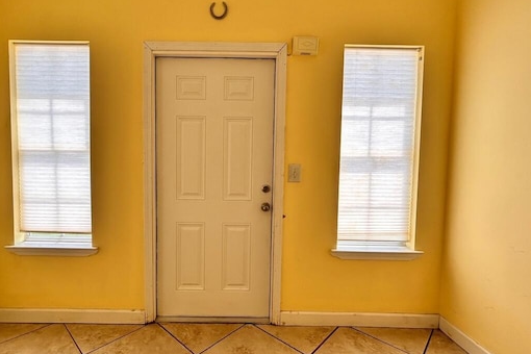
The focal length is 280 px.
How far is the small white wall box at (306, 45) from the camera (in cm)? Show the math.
Opposite edges: (292, 45), (318, 45)
True size ≈ 18.3 cm
Size in pixels = 318 − 292 = 26 px
Distance from the camera = focal length × true size ÷ size in pixels = 280 × 18.3 ÷ 26 = 197.1 cm
